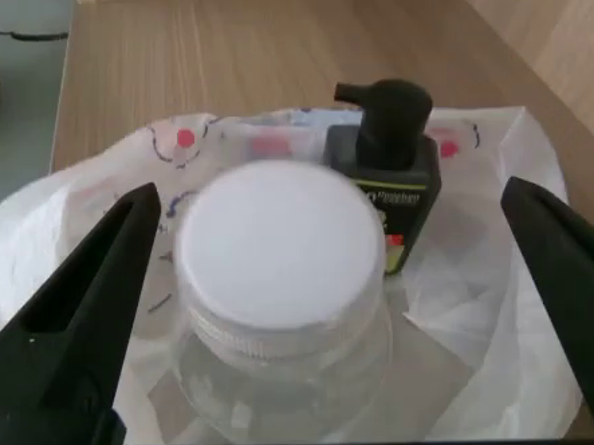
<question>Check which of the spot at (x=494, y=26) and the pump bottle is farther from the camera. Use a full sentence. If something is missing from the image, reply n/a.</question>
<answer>Between the spot at (x=494, y=26) and the pump bottle, the one lying at greater depth is the spot at (x=494, y=26).</answer>
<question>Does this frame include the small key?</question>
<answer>no</answer>
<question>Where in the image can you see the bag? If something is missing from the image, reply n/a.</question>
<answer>(x=43, y=245)</answer>
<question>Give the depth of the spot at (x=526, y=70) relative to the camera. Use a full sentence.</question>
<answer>The image puts the spot at (x=526, y=70) at a depth of 18.8 inches.</answer>
